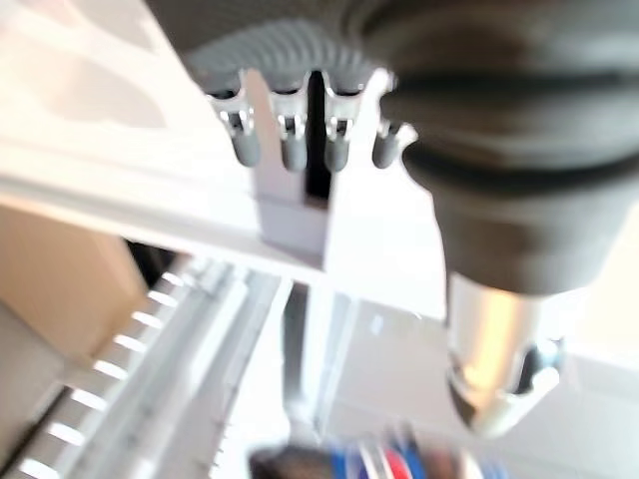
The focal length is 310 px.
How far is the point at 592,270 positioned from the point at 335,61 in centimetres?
7.0

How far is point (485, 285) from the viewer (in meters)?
0.067

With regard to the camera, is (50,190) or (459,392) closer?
(459,392)

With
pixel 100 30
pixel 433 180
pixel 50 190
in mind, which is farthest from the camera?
pixel 50 190

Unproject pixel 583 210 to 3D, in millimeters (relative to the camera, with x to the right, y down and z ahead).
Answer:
(42, -8, 51)

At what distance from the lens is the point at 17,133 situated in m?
0.282

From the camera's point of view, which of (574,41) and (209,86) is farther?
(209,86)

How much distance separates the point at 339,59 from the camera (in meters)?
0.072

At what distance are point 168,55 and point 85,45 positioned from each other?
0.218 ft

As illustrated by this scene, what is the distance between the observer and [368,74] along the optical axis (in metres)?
0.099

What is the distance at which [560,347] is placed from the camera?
75mm

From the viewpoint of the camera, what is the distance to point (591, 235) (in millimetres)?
54

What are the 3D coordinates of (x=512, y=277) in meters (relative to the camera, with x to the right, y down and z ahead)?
(0.037, 0.004, 0.062)

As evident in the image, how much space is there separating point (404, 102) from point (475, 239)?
0.029 metres

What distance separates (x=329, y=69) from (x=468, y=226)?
5.7cm

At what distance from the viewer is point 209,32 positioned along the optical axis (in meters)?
0.066

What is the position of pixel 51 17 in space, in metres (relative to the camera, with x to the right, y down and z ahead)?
(-0.189, -0.165, 0.211)

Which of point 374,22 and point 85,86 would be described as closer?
point 374,22

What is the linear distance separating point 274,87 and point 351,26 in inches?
2.35

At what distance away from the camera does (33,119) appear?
26.9 cm

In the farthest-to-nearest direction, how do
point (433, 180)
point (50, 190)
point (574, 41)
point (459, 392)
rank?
point (50, 190) → point (459, 392) → point (433, 180) → point (574, 41)

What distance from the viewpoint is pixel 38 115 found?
0.868ft

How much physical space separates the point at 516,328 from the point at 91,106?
1.044ft
